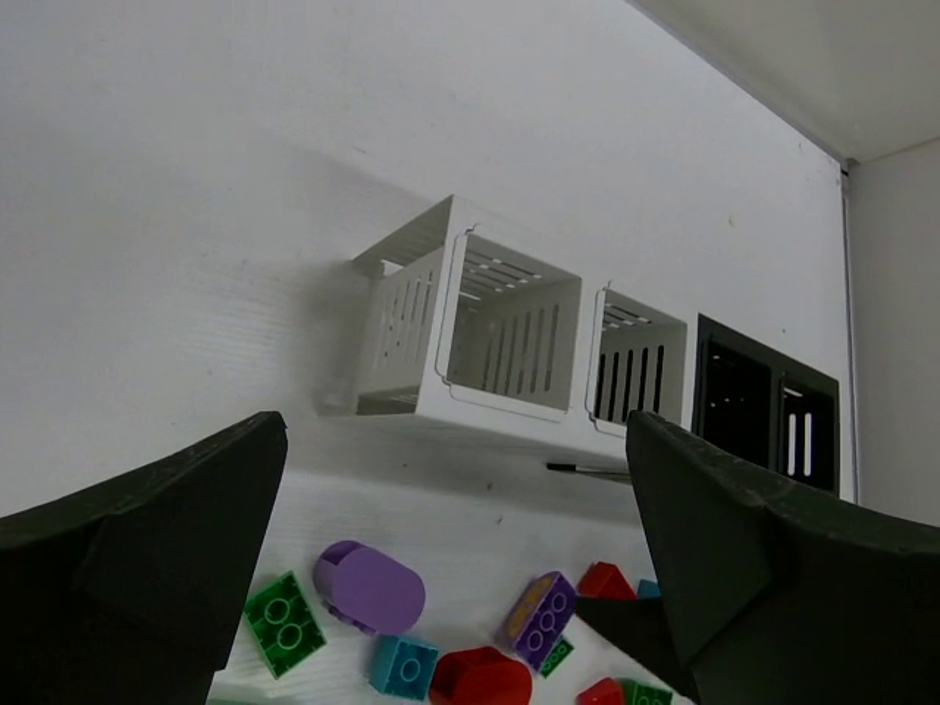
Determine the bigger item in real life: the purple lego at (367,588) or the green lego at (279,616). purple lego
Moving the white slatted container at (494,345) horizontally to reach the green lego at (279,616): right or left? left
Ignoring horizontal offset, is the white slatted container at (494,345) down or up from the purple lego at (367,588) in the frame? up
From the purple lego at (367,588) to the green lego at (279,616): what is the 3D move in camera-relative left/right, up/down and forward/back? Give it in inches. 1.8 to the left / 0.3 down / 0.7 back
